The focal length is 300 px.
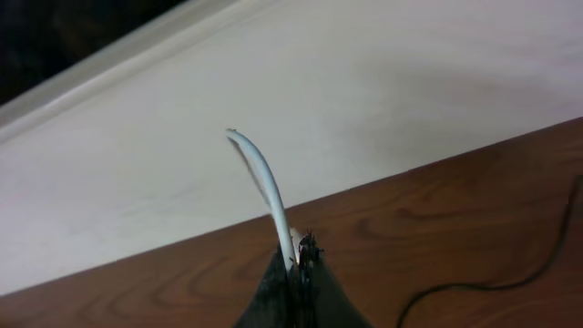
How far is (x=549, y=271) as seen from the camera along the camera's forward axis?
367mm

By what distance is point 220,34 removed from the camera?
304mm

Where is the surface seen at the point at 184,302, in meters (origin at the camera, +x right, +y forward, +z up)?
(-0.195, 0.550, -0.261)

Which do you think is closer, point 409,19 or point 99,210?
point 409,19

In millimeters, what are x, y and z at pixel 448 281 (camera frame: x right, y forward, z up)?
(219, 403, -164)

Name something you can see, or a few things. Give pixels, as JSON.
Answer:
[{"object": "white cable", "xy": [265, 180]}]

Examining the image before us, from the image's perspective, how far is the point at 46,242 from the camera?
59.5 cm

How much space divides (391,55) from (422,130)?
0.144 metres

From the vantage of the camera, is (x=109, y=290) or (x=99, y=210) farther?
(x=109, y=290)

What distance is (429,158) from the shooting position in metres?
0.486

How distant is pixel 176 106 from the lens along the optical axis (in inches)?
14.36

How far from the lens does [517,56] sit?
34.4 cm

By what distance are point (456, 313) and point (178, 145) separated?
0.433m

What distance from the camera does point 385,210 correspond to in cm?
49.8

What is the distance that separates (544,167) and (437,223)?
0.577ft

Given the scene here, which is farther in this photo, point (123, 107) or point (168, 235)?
point (168, 235)

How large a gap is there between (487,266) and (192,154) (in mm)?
438

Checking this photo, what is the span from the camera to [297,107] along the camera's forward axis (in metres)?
0.384
